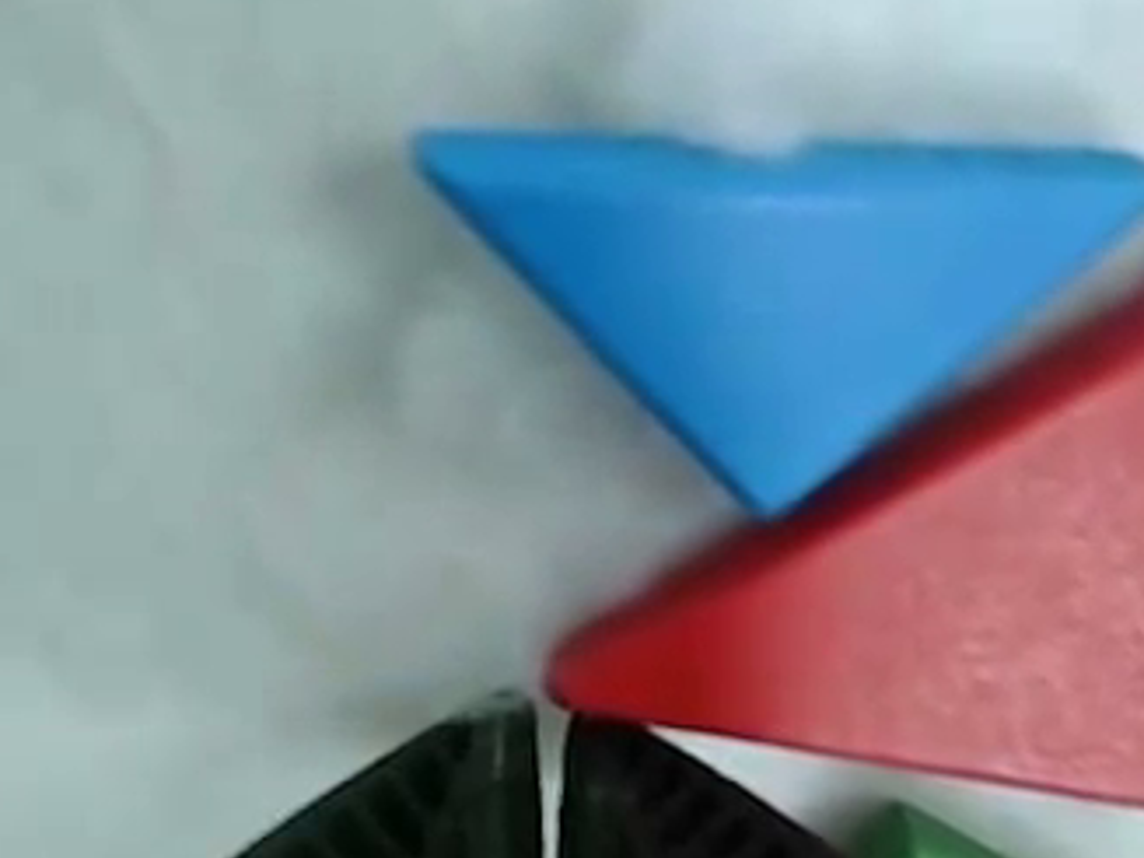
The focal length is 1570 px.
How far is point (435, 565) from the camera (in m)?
0.12
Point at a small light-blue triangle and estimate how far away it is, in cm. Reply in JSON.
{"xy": [788, 302], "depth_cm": 10.1}
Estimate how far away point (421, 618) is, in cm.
12.0
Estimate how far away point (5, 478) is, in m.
0.12
